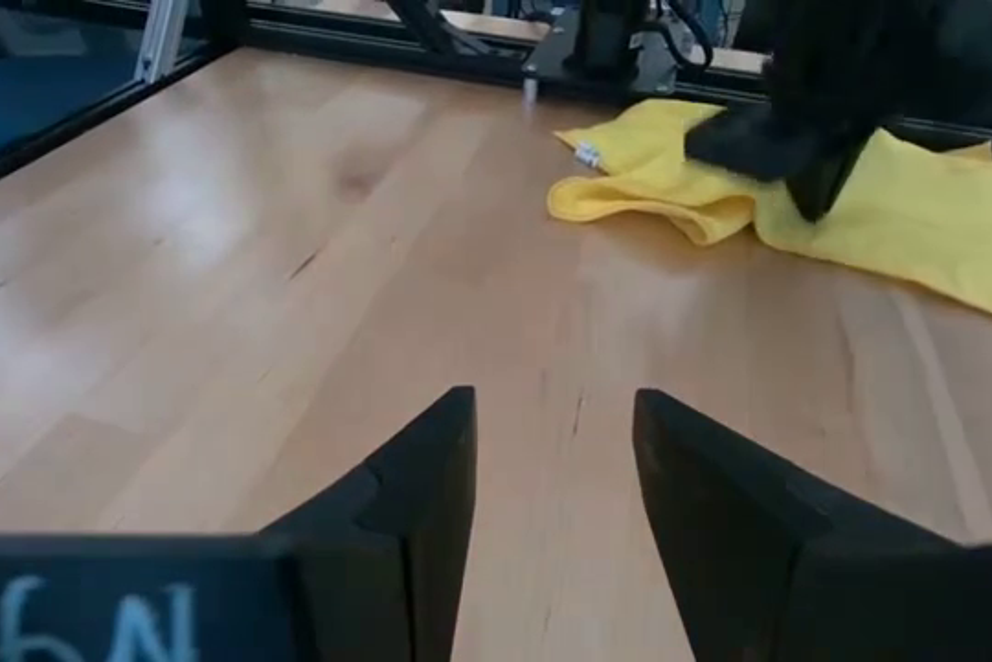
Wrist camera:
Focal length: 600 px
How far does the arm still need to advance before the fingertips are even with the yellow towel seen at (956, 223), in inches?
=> 11.1
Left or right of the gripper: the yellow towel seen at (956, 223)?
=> right
